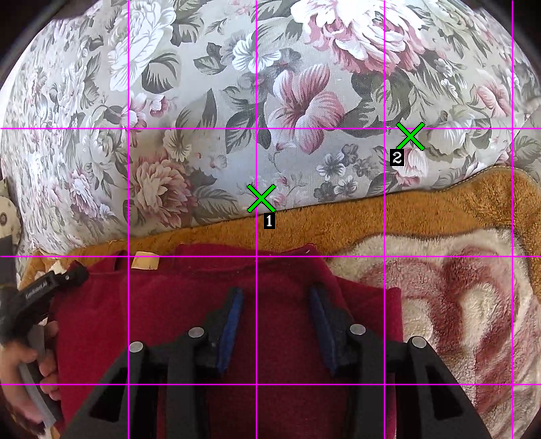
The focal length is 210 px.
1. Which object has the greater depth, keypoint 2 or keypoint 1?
Keypoint 1.
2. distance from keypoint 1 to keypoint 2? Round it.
Roughly 14 cm.
